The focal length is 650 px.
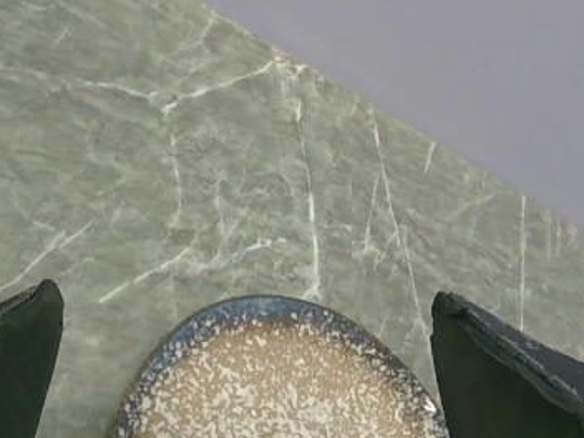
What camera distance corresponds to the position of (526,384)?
0.310 feet

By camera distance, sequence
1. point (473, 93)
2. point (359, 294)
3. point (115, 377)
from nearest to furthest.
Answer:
point (115, 377)
point (359, 294)
point (473, 93)

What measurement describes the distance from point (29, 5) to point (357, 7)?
29.7cm

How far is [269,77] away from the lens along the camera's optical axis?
24.07 inches

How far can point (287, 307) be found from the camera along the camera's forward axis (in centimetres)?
45.1

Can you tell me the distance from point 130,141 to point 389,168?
281 millimetres

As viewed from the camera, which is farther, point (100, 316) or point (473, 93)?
point (473, 93)

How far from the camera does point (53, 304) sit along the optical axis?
0.478 ft

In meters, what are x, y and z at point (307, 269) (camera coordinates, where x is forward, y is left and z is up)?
(0.510, -0.012, -0.040)

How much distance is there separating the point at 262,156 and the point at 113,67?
140mm

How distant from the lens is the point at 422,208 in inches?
25.62

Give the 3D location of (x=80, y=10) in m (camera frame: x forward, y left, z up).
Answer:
(0.509, 0.168, 0.165)

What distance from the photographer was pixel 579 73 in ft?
2.189

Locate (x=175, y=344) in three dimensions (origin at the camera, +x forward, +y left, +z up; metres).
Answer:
(0.382, 0.069, -0.074)

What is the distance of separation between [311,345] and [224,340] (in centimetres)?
7.2

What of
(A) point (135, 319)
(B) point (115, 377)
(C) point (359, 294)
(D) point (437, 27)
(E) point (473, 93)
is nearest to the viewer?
(B) point (115, 377)

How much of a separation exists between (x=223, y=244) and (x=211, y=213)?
26 mm

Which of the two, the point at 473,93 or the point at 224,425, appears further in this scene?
the point at 473,93

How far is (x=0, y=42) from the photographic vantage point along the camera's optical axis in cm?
44.6

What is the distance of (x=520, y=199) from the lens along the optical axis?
30.84 inches

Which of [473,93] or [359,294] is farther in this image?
[473,93]

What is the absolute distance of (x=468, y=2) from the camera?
2.004 feet

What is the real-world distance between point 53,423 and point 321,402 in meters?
0.178
